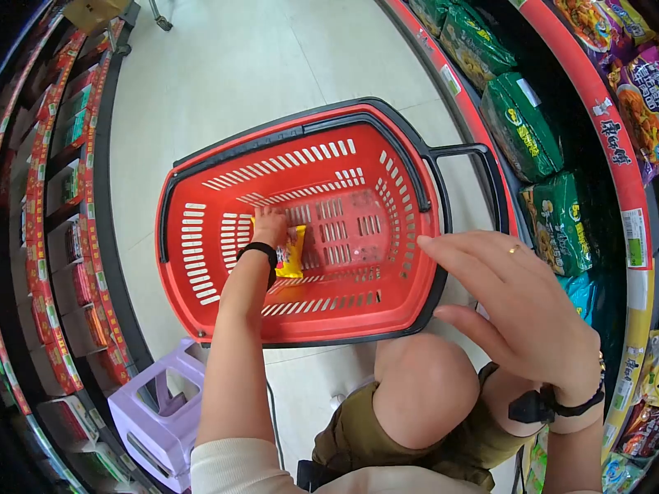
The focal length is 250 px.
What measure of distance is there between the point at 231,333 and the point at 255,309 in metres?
0.06

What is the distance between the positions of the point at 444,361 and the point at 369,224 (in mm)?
441

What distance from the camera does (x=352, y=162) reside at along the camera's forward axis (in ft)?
1.52

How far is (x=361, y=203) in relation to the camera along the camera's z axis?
63.2 centimetres

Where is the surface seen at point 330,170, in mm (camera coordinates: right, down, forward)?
(1, -152, 490)

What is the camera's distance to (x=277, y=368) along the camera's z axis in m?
0.72

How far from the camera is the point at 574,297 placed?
0.30 m

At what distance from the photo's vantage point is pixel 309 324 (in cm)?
36.6

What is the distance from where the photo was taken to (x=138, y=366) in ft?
2.36

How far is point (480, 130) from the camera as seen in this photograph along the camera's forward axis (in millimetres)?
437

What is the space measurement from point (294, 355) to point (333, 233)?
0.39 m

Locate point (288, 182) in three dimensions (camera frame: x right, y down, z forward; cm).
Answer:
(-8.4, -13.2, 50.2)

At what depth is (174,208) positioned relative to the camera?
416mm

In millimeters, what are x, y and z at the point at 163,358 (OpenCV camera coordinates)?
(-550, 363, 644)

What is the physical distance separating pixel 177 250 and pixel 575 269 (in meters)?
0.76

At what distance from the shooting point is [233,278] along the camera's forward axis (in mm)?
343
